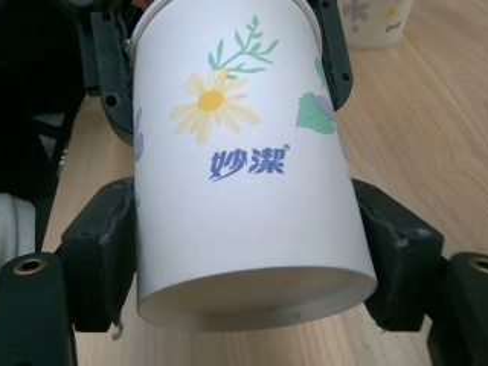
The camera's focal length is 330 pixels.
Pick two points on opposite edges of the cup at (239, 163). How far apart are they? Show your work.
Physical size ≈ 5.3 cm
Endpoints: (134, 168), (344, 160)
Size in pixels = √((344 - 134)² + (168 - 160)²) = 210 px
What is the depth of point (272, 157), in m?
0.07
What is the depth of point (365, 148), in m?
0.24
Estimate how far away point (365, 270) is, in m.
0.07
